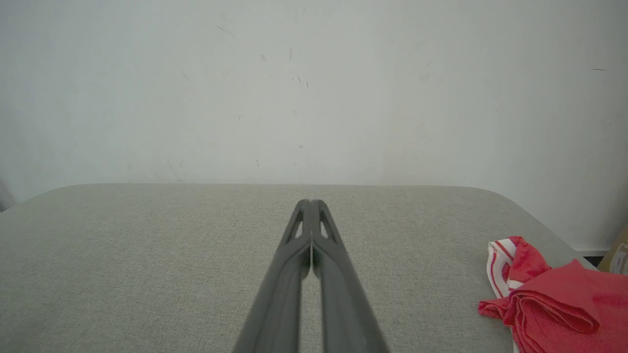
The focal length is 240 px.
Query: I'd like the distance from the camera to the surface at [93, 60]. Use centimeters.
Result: Looks like 58.5 cm.
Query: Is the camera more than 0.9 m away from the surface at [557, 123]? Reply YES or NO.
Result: NO
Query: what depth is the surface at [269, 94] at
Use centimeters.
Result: Roughly 58.1 cm.
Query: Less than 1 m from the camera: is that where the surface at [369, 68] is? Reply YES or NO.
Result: YES
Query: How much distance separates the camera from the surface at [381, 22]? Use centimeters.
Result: Its depth is about 49.0 cm.
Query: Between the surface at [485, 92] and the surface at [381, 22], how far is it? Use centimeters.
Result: About 27.6 cm, straight-line.
